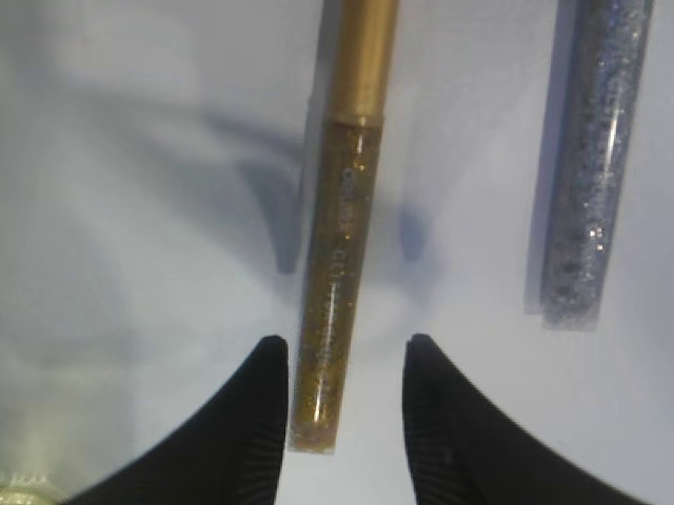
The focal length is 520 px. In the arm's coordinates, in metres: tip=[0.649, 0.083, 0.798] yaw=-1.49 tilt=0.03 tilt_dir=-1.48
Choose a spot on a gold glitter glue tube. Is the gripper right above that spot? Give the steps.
Gold glitter glue tube: at (352, 136)
Going straight down, the gripper lands at: (343, 330)
Error right in the picture ~ 0.001 m
Error up in the picture ~ 0.051 m
Picture right, in the arm's axes = (cos(yaw), sin(yaw)) = (cos(-1.49), sin(-1.49)) = (0.081, -0.997)
Picture up, in the arm's axes = (-sin(yaw), cos(yaw)) = (0.997, 0.081)
Move = error right * picture right + error up * picture up = 0.001 * (0.081, -0.997) + 0.051 * (0.997, 0.081) = (0.051, 0.003) m
Goal = tip + move = (0.649, 0.083) + (0.051, 0.003) = (0.700, 0.086) m
Length of the move = sqrt(0.051**2 + 0.003**2) = 0.051 m
Lined up (within 0.02 m)? 0.051 >= 0.02, so no
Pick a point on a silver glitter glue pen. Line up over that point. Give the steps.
Silver glitter glue pen: at (612, 26)
Going straight down, the gripper lands at: (343, 330)
Error right in the picture ~ 0.059 m
Error up in the picture ~ 0.074 m
Picture right, in the arm's axes = (cos(yaw), sin(yaw)) = (cos(-1.49), sin(-1.49)) = (0.081, -0.997)
Picture up, in the arm's axes = (-sin(yaw), cos(yaw)) = (0.997, 0.081)
Move = error right * picture right + error up * picture up = 0.059 * (0.081, -0.997) + 0.074 * (0.997, 0.081) = (0.079, -0.053) m
Goal = tip + move = (0.649, 0.083) + (0.079, -0.053) = (0.728, 0.030) m
Length of the move = sqrt(0.079**2 + (-0.053)**2) = 0.095 m
Already lined up (within 0.02 m)? 0.095 >= 0.02, so no
